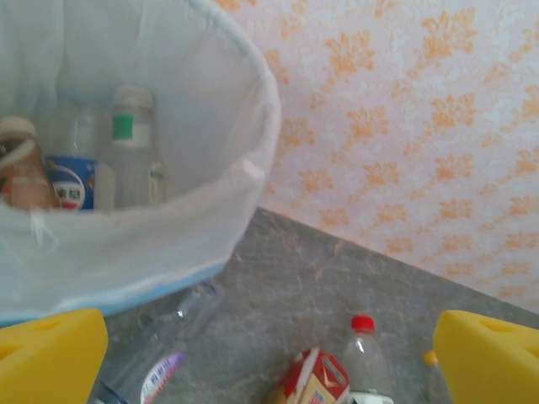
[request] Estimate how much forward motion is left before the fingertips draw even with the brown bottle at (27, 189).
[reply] 0.19 m
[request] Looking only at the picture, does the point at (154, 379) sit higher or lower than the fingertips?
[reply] lower
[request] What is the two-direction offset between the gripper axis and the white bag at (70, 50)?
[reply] left 0.19 m and up 0.07 m
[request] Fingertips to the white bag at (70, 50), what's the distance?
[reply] 0.33 m
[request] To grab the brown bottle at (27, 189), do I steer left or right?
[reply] left
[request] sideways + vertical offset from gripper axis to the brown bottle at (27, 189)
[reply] left 0.21 m and down 0.04 m
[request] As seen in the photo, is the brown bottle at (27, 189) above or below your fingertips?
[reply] above
